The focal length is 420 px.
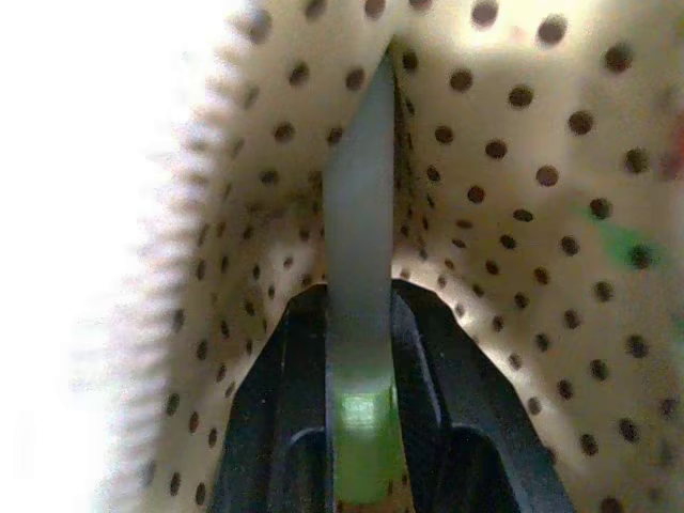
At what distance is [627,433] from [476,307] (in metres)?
0.040

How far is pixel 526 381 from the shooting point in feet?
0.306

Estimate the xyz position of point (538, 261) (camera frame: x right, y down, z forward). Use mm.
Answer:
(40, 1, 83)

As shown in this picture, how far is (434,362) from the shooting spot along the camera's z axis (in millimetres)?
66

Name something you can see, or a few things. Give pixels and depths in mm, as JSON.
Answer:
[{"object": "slim pale marker", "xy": [359, 267], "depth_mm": 83}]

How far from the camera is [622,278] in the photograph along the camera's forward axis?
0.229ft

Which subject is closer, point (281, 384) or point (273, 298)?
point (281, 384)

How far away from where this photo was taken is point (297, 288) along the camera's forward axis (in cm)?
11.2

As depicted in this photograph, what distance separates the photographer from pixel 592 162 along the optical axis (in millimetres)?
67

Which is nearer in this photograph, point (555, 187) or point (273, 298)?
point (555, 187)

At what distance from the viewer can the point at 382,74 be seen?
70mm

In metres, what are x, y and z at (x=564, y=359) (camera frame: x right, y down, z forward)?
(0.046, 0.021, 0.084)

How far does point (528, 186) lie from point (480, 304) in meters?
0.041

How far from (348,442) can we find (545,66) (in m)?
0.086

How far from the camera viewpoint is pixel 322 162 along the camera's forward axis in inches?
2.93

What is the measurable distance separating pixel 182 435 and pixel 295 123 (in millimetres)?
58

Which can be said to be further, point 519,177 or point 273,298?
point 273,298

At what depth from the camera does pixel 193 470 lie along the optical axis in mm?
80
